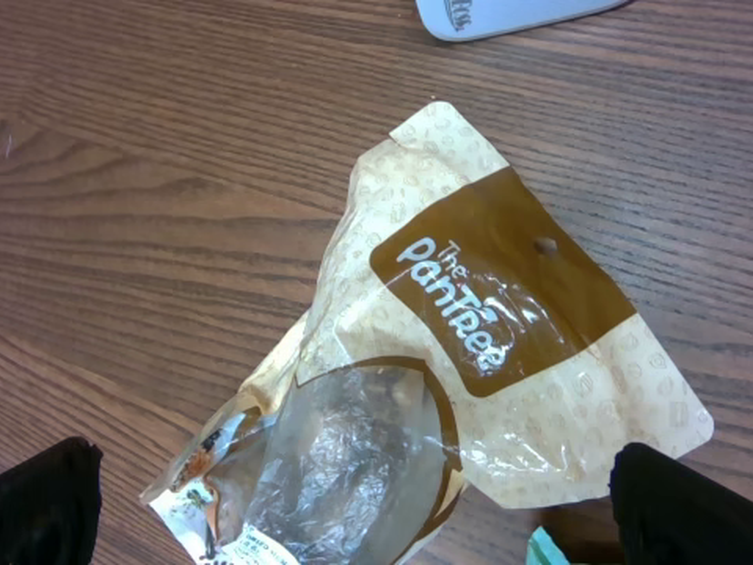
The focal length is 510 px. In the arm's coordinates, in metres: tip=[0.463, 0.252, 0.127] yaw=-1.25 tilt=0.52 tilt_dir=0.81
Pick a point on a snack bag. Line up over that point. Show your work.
Snack bag: pixel (469, 369)
Spot straight below the gripper: (434, 387)
Gap right in the image ≈ 0.012 m
Gap up in the image ≈ 0.008 m
Image right, in the arm's axes = (cos(yaw), sin(yaw)) = (cos(-1.25), sin(-1.25)) = (0.315, -0.949)
Image up, in the arm's axes = (-sin(yaw), cos(yaw)) = (0.949, 0.315)
Move = gap right × image right + gap up × image up = 0.012 × (0.315, -0.949) + 0.008 × (0.949, 0.315) = (0.011, -0.009) m
Goal = tip + move = (0.463, 0.252) + (0.011, -0.009) = (0.474, 0.243) m
Length of the move = √(0.011² + (-0.009)²) = 0.014 m
Lined up to begin with (within 0.02 m)? 0.014 < 0.02, so yes
